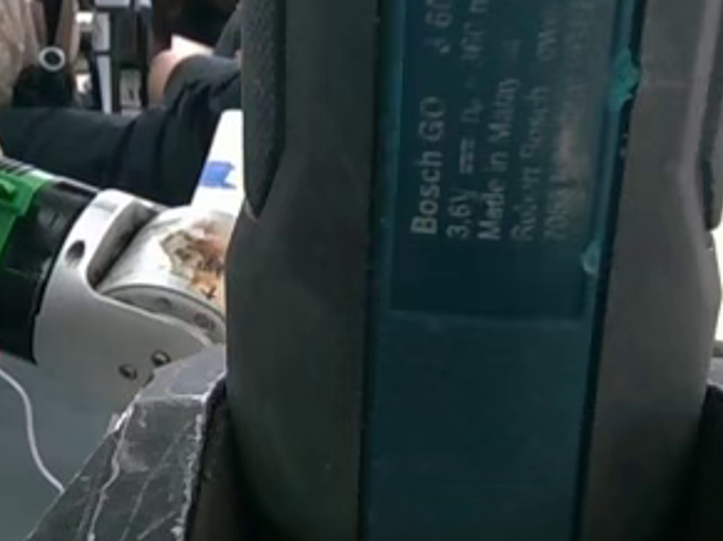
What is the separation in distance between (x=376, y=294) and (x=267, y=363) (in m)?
0.011

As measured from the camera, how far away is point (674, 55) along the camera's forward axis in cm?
6.0

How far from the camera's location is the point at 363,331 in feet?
0.212

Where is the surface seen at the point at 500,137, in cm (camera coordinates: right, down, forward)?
(0.9, -0.8, 6.0)

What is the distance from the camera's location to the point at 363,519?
70 millimetres

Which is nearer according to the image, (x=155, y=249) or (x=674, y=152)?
(x=674, y=152)

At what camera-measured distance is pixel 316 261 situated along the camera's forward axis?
0.213 ft

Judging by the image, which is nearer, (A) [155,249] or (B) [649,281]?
(B) [649,281]

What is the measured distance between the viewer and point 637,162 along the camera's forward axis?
0.061 m

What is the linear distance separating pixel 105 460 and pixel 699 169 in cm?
4.6

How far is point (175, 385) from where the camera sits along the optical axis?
80 millimetres

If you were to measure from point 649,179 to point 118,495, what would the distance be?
4.1 cm

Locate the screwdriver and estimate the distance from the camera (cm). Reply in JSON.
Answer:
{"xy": [513, 48], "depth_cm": 5.9}

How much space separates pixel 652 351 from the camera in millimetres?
66

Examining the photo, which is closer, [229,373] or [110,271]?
[229,373]

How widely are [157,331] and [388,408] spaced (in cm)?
21.1

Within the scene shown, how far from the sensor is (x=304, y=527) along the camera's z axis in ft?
0.241

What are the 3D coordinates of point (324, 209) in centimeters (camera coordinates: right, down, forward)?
(-0.2, -0.4, 6.4)
